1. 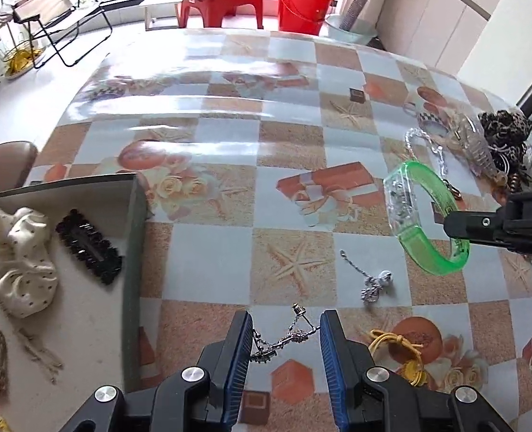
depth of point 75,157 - 26.7 cm.
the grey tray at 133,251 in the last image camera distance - 20.0 cm.
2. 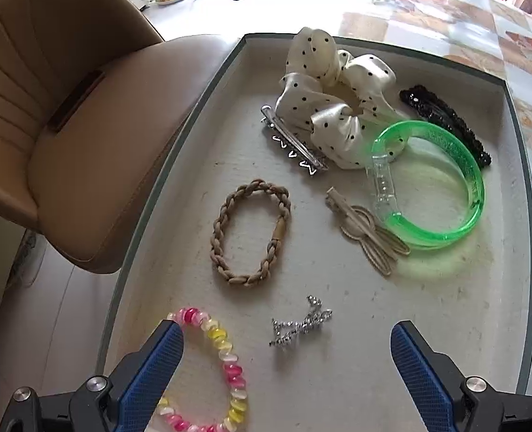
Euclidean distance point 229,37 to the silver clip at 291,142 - 44.0 cm.
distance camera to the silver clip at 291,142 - 17.9 cm.
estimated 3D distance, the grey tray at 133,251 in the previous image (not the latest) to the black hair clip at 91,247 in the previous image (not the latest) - 4.7 cm.
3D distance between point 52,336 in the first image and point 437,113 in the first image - 50.4 cm.
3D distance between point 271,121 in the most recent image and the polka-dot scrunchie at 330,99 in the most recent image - 4.0 cm.
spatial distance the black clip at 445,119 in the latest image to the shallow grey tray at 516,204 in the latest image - 7.7 cm.
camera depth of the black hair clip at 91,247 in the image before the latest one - 20.8 cm.
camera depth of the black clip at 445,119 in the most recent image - 17.0 cm.
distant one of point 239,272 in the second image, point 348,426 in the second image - Point 239,272 in the second image.
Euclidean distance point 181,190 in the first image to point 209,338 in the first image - 12.9 cm.
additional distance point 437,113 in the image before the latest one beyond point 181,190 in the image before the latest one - 9.1 cm.
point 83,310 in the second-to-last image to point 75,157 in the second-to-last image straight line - 17.0 cm.
